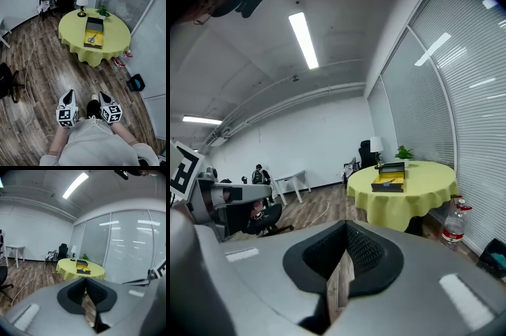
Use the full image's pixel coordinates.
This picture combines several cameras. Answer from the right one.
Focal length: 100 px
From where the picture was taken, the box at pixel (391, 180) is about 66 cm away.
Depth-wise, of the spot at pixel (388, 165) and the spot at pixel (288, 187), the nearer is the spot at pixel (388, 165).
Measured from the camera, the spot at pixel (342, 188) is 276 cm away.
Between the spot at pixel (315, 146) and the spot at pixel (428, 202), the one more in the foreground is the spot at pixel (428, 202).
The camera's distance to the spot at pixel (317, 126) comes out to 294 cm.
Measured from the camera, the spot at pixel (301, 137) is 302 cm away.
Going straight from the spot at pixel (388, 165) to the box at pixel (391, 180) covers 25 cm.
